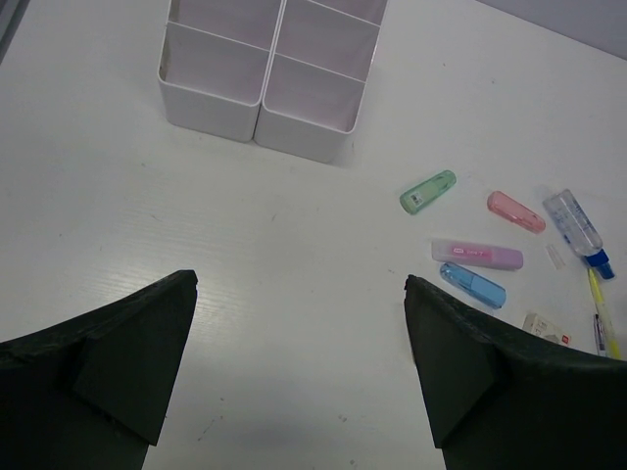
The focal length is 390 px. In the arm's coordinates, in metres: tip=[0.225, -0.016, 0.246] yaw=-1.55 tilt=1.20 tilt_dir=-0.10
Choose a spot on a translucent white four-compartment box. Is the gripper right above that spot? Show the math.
Translucent white four-compartment box: pixel (268, 70)
Where the gripper would land: (236, 327)
Error right in the picture ≈ 0.006 m
Error up in the picture ≈ 0.224 m
Picture right, in the arm's axes = (cos(yaw), sin(yaw)) = (cos(-1.55), sin(-1.55)) = (0.021, -1.000)
Picture up, in the arm's axes = (-sin(yaw), cos(yaw)) = (1.000, 0.021)
Move = error right · picture right + error up · picture up = 0.006 · (0.021, -1.000) + 0.224 · (1.000, 0.021) = (0.224, -0.001) m
Target = tip + move = (0.225, -0.016) + (0.224, -0.001) = (0.449, -0.017) m
Length of the move = √(0.224² + (-0.001)²) = 0.224 m
Lined up (within 0.02 m)? 0.224 ≥ 0.02, so no
